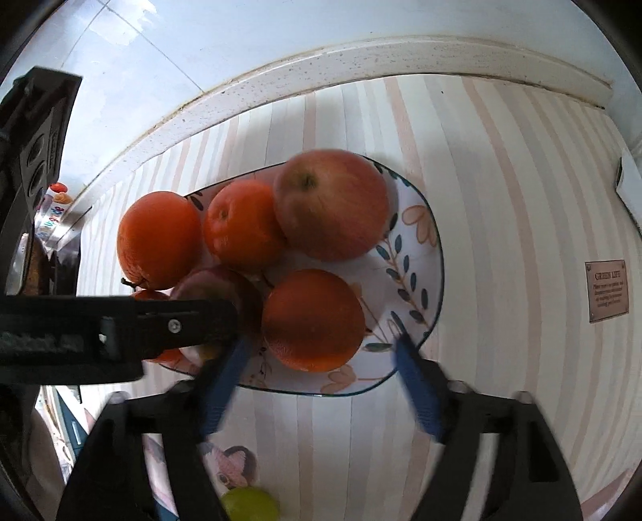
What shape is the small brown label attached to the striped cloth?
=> Rectangular
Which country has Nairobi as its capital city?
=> Nairobi is the capital of Kenya.
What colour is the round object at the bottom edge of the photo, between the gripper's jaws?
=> It is green.
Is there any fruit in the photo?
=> Yes, there is
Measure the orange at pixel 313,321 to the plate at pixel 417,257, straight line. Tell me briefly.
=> Around 7.2 cm.
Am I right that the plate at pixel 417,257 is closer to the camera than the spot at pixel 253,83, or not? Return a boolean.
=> True
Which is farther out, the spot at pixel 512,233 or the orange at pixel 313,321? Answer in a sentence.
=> It would be the spot at pixel 512,233.
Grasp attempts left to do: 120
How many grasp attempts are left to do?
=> 120 grasp attempts
